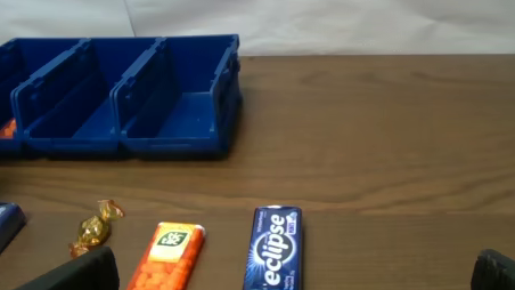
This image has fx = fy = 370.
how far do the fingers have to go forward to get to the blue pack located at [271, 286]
About 9.8 centimeters.
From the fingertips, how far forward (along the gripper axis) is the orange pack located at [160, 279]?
About 10.9 centimeters.
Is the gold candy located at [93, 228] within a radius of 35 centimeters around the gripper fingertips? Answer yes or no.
Yes.
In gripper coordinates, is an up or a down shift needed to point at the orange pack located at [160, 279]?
Down.
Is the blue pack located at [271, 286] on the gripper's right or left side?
Left.
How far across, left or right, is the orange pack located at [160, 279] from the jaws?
Left by 10.1 centimeters.
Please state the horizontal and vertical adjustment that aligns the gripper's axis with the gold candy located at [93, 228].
Left by 17.3 centimeters; down by 14.1 centimeters.
